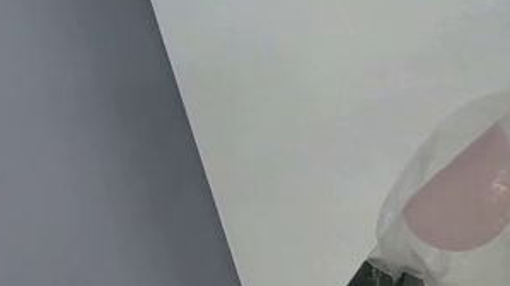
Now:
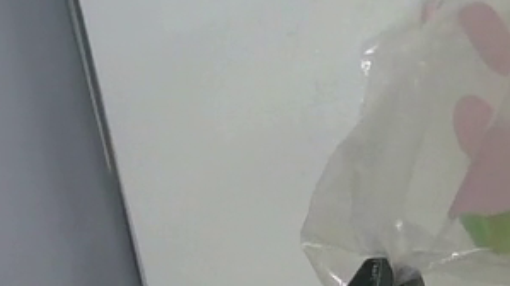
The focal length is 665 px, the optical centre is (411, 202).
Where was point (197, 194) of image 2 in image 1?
[252, 37]
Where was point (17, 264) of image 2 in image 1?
[10, 143]
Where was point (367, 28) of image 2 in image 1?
out of view
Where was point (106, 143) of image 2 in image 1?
out of view
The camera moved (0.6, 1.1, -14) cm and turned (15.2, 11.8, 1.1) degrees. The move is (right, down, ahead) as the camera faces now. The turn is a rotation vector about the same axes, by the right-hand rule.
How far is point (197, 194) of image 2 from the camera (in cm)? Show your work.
In image 1: (252, 37)
Lens distortion: small
Corrected for the turn = (252, 37) rotated by (-15.2, -11.8, -1.1) degrees = (103, 216)
Disparity in x = 103 - 197 = -94 px
Pixels from centre = 103 - 411 = -308 px
Depth = (focal length · move right - pixels from centre · move ahead) / disparity = (665 · 0.6 - (-308) · (-14)) / (-94) = (399 - 4312) / (-94) = -3913 / (-94) = 41.6 cm
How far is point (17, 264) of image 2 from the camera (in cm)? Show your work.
In image 1: (10, 143)
Lens distortion: too large to triangulate
Estimated depth ≈ 35.9 cm
